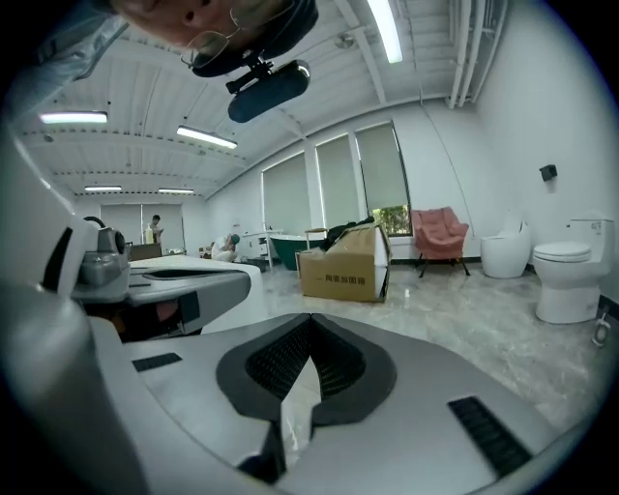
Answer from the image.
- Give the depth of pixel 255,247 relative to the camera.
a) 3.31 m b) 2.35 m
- a
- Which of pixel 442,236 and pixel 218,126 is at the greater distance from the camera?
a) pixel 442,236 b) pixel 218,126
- b
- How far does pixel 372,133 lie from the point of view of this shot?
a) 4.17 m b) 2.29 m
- b
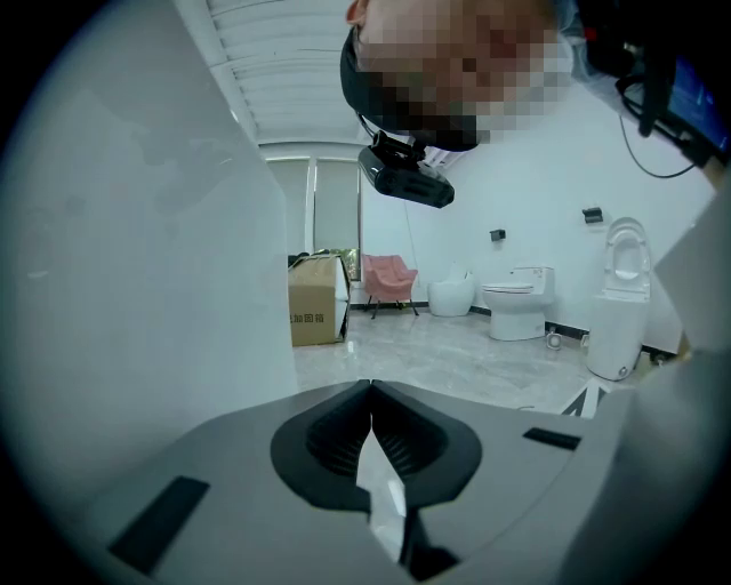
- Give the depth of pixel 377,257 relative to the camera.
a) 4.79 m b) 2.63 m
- b
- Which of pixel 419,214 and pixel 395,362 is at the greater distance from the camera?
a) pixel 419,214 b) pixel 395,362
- a
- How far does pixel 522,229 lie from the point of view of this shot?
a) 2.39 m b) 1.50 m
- b
